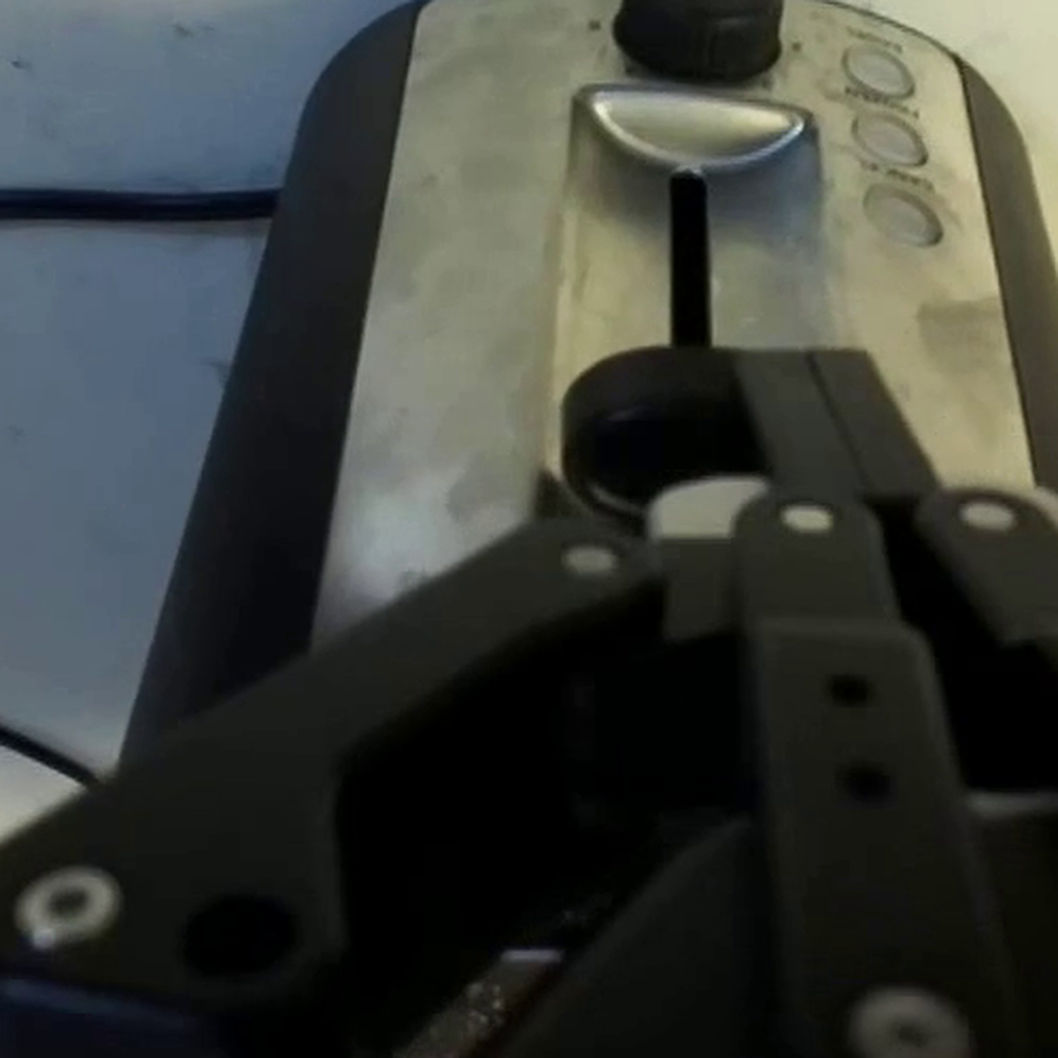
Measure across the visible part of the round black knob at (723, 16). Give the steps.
Physical span ~ 2.7 cm
Opposite edges: (621, 2), (779, 25)
Apparent span = sqrt((779 - 621)**2 + (25 - 2)**2) = 160 px
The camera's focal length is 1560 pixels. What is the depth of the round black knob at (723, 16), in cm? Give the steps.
Depth = focal length * physical span / apparent span = 1560 * 2.7 / 160 = 26.3 cm
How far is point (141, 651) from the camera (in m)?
0.464
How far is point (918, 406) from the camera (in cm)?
21.5
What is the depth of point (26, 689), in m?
0.480
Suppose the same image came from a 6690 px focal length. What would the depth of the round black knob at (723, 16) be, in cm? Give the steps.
Depth = focal length * physical span / apparent span = 6690 * 2.7 / 160 = 112.9 cm
